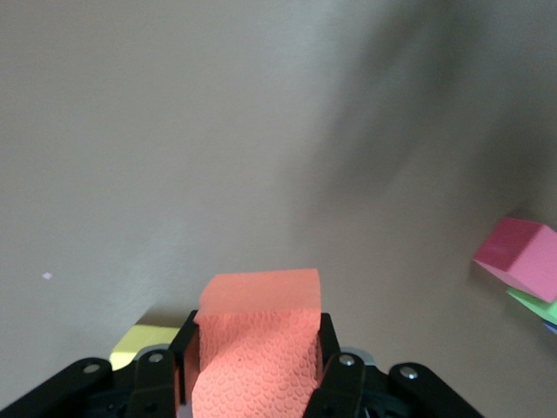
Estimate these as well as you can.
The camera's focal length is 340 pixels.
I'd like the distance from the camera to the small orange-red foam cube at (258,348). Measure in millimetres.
around 137 millimetres
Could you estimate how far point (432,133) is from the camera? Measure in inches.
around 14.7 inches
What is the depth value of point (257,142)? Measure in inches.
around 14.4 inches
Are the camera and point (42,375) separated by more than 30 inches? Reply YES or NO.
NO
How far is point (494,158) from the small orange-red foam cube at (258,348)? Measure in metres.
around 0.368 metres
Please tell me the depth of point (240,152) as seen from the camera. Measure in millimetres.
around 365 millimetres
